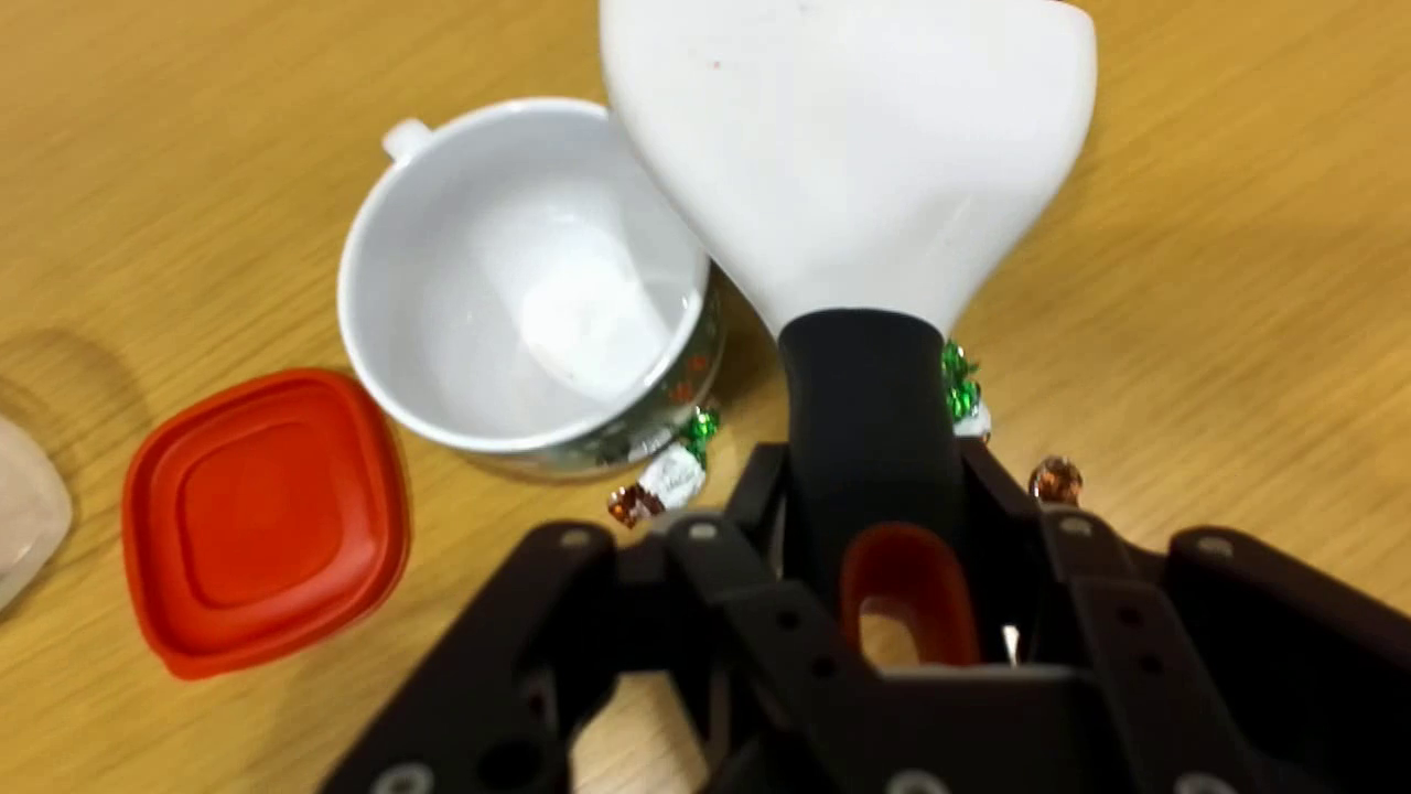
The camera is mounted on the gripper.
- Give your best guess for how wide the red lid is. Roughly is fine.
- roughly 113 mm
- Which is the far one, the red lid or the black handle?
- The red lid, it's more distant.
